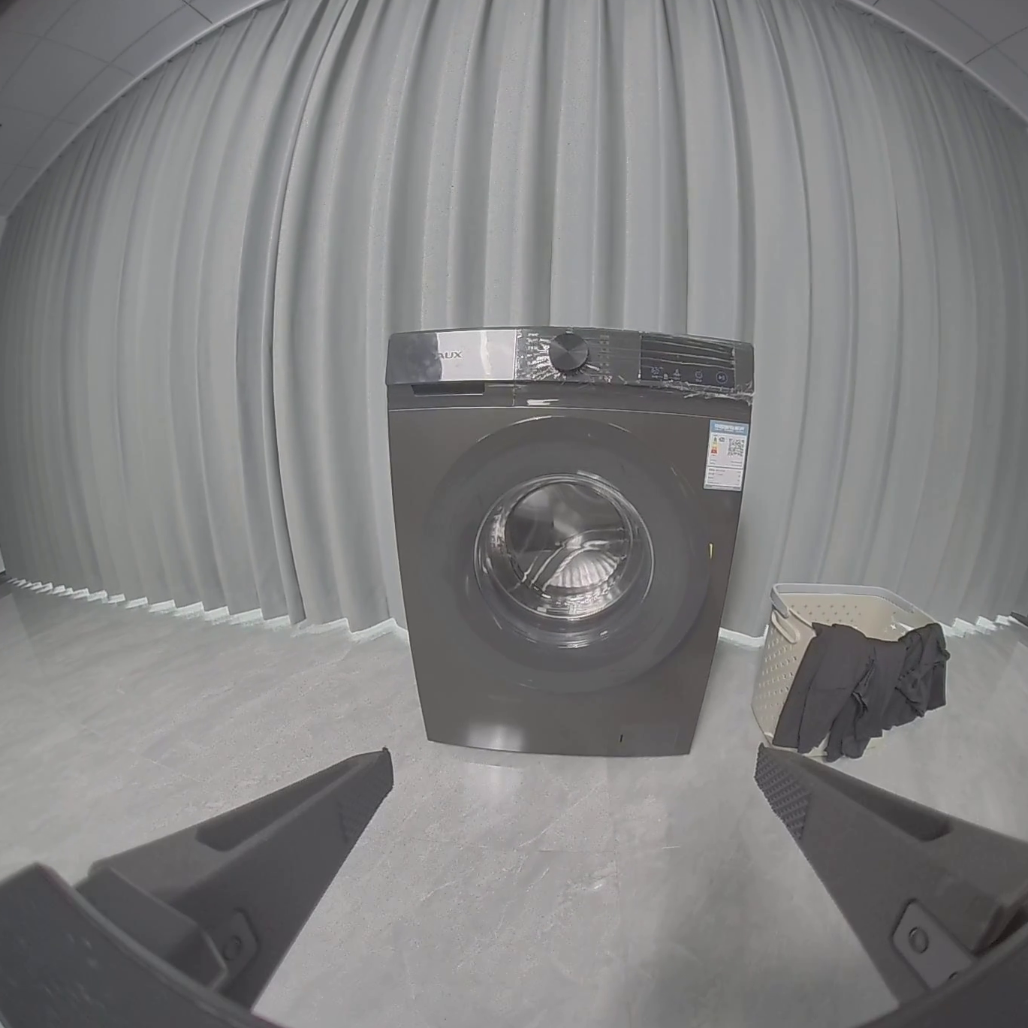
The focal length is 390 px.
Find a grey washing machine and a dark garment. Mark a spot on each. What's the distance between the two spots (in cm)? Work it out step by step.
Grey washing machine: pixel (568, 473), depth ≈ 58.8 cm
Dark garment: pixel (854, 689), depth ≈ 62.8 cm
Difference across the image ≈ 67.4 cm
Depth difference = 62.8 - 58.8 = 4.0 cm
Straight-line distance = √(difference across the image² + depth difference²) = √(67.4² + 4.0²) = 67.5 cm
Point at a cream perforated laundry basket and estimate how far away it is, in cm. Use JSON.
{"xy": [878, 613], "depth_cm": 86.7}
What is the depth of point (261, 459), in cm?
109.1
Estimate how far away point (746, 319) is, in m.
0.983
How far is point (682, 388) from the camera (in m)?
0.547
